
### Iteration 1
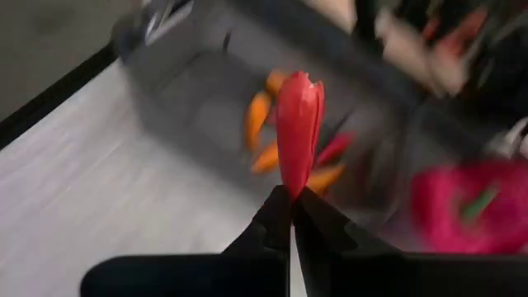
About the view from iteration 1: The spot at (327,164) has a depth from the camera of 24.4 centimeters.

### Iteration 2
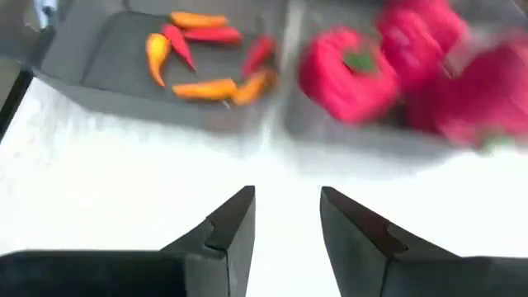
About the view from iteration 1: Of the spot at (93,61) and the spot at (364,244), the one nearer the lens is the spot at (364,244).

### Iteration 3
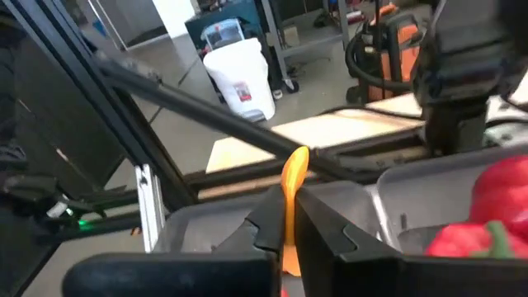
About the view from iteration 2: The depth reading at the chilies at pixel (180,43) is 26.8 centimeters.
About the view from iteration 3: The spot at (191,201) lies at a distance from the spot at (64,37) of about 22.6 centimeters.
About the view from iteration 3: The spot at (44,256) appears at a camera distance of 164.2 centimeters.
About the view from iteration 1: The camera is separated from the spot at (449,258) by 3.6 centimeters.
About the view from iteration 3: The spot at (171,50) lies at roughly 424.5 centimeters from the camera.
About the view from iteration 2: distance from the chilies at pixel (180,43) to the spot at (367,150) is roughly 21.5 centimeters
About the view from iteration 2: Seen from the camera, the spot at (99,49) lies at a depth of 26.6 centimeters.
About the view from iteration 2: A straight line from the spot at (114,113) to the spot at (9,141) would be 9.2 centimeters long.
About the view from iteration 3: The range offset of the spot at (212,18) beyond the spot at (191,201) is 168.1 centimeters.
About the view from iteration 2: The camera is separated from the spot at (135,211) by 22.5 centimeters.
